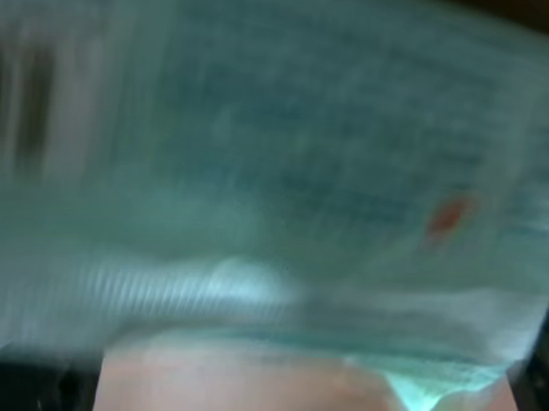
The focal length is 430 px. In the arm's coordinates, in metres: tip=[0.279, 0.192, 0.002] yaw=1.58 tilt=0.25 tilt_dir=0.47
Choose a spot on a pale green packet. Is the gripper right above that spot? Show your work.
Pale green packet: pixel (285, 104)
Spot straight below the gripper: (278, 273)
Gap right in the image ≈ 0.001 m
Gap up in the image ≈ 0.048 m
Image right, in the arm's axes = (cos(yaw), sin(yaw)) = (cos(1.58), sin(1.58)) = (-0.009, 1.000)
Image up, in the arm's axes = (-sin(yaw), cos(yaw)) = (-1.000, -0.009)
Move = gap right × image right + gap up × image up = 0.001 × (-0.009, 1.000) + 0.048 × (-1.000, -0.009) = (-0.048, 0.001) m
New position = tip + move = (0.279, 0.192) + (-0.048, 0.001) = (0.231, 0.193) m
Length of the move = √((-0.048)² + 0.001²) = 0.048 m
Lined up (within 0.02 m)? 0.048 ≥ 0.02, so no
